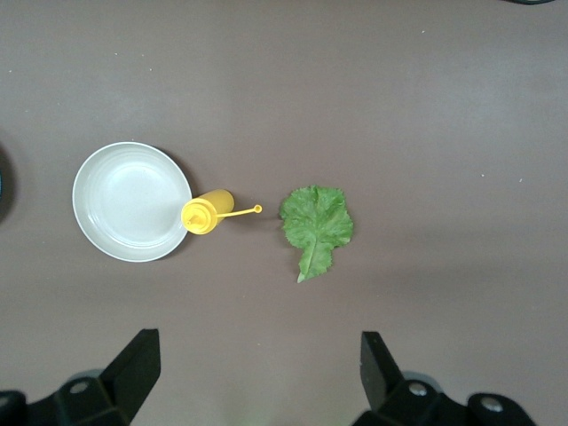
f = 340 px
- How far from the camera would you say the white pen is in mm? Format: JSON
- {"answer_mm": null}
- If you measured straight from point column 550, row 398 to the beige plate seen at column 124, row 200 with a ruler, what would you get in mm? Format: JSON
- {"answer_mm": 855}
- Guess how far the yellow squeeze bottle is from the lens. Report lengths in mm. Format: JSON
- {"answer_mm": 429}
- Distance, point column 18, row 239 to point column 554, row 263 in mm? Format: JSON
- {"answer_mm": 941}
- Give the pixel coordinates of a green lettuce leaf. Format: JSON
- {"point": [317, 222]}
